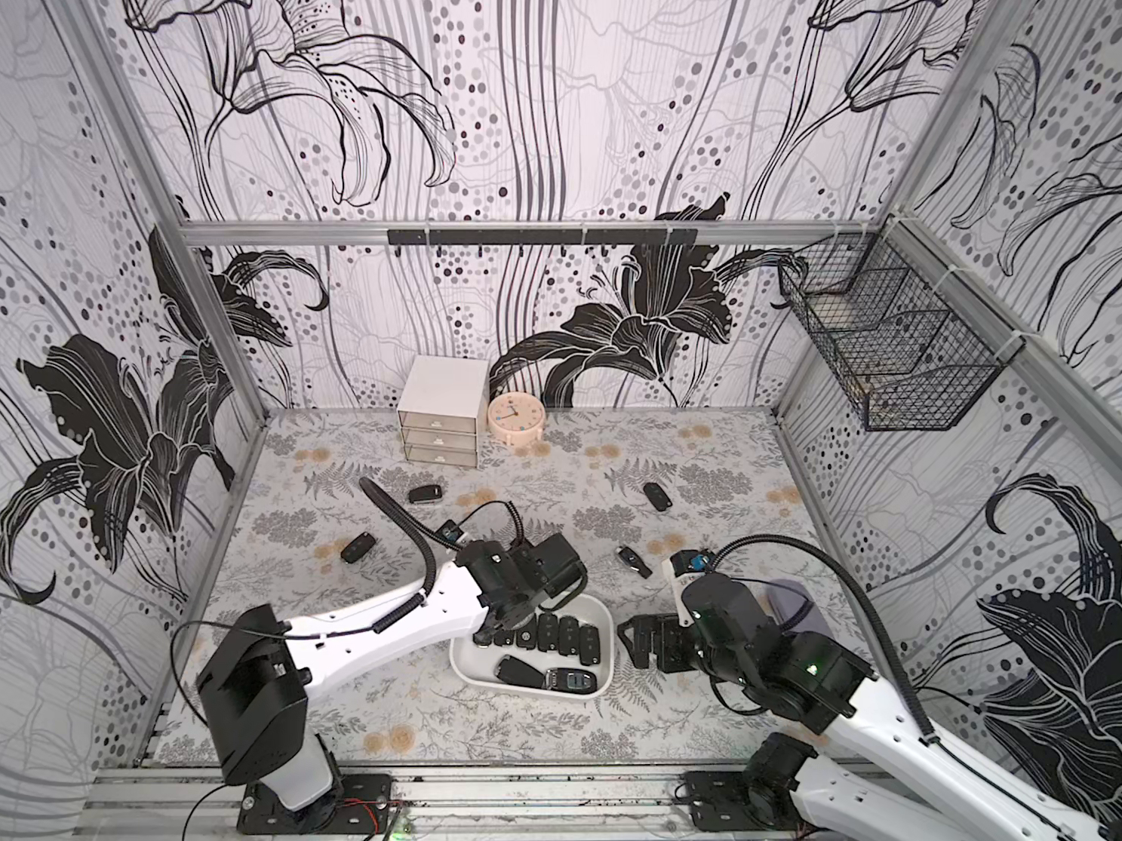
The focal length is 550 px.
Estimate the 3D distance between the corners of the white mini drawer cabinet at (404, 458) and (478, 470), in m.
0.159
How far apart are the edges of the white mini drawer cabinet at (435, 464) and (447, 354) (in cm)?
23.0
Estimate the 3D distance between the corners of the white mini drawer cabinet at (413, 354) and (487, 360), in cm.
15.2
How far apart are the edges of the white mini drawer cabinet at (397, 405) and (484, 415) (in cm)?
16.8
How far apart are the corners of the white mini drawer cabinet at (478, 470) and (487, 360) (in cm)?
22.6
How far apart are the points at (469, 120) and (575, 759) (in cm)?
94.9
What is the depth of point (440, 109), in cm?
80.8
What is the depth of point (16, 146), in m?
0.633
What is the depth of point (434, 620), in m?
0.502
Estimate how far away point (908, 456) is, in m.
0.911
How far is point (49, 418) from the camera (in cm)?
68.2
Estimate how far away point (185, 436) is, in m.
0.997
